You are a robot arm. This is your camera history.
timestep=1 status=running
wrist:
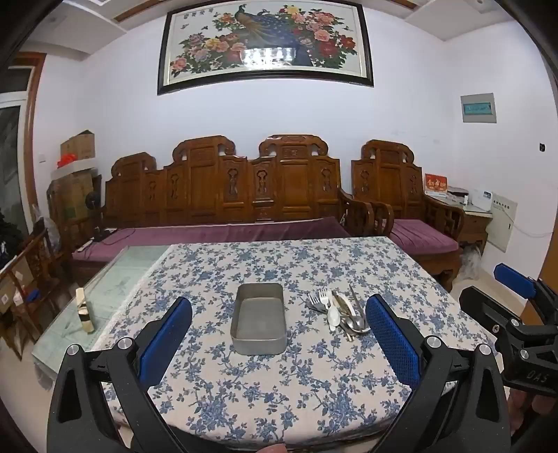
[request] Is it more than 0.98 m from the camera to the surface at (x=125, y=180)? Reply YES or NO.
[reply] YES.
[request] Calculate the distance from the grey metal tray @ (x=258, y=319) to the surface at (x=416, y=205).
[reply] The real-world distance between the grey metal tray @ (x=258, y=319) and the surface at (x=416, y=205) is approximately 1.69 m.
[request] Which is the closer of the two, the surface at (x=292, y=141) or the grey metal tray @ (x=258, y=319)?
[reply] Between the surface at (x=292, y=141) and the grey metal tray @ (x=258, y=319), the one more in the foreground is the grey metal tray @ (x=258, y=319).
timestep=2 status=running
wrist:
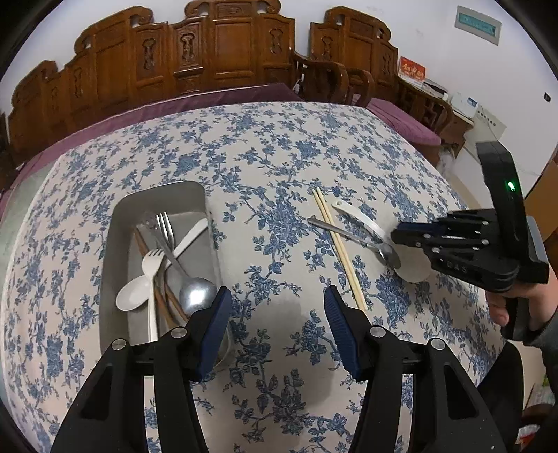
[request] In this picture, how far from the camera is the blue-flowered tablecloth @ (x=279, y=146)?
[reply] The depth at the blue-flowered tablecloth @ (x=279, y=146) is 0.39 m.
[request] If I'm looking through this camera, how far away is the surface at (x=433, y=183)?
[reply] The depth of the surface at (x=433, y=183) is 0.40 m.
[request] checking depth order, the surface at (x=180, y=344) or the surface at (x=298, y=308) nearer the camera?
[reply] Of the surface at (x=180, y=344) and the surface at (x=298, y=308), the lower depth value goes to the surface at (x=180, y=344).
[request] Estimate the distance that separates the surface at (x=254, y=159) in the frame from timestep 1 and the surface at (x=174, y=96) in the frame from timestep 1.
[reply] Between the surface at (x=254, y=159) in the frame from timestep 1 and the surface at (x=174, y=96) in the frame from timestep 1, the distance is 0.91 m.
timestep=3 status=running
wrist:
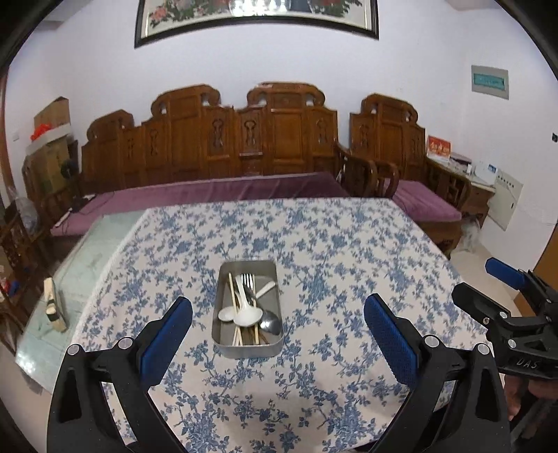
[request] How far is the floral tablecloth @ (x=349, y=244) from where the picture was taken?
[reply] Seen from the camera, the floral tablecloth @ (x=349, y=244) lies at a depth of 0.61 m.
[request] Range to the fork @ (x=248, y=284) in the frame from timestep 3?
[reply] The distance from the camera to the fork @ (x=248, y=284) in the frame from timestep 3 is 0.47 m.
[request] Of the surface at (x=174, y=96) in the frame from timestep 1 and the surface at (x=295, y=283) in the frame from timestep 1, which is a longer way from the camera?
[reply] As for the surface at (x=174, y=96) in the frame from timestep 1 and the surface at (x=295, y=283) in the frame from timestep 1, the farther away is the surface at (x=174, y=96) in the frame from timestep 1.
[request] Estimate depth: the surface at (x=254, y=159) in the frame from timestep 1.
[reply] The estimated depth of the surface at (x=254, y=159) in the frame from timestep 1 from the camera is 1.53 m.
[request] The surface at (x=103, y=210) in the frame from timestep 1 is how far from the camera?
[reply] The camera is separated from the surface at (x=103, y=210) in the frame from timestep 1 by 1.51 m.
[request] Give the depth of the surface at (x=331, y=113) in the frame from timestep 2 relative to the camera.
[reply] Measured from the camera, the surface at (x=331, y=113) in the frame from timestep 2 is 0.54 m away.
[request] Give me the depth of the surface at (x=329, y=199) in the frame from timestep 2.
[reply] The camera is separated from the surface at (x=329, y=199) in the frame from timestep 2 by 0.32 m.
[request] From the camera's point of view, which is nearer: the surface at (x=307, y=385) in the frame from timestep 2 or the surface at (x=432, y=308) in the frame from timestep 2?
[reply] Between the surface at (x=307, y=385) in the frame from timestep 2 and the surface at (x=432, y=308) in the frame from timestep 2, the one more in the foreground is the surface at (x=307, y=385) in the frame from timestep 2.
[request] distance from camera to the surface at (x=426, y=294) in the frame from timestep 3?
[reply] The distance from the camera to the surface at (x=426, y=294) in the frame from timestep 3 is 0.44 m.
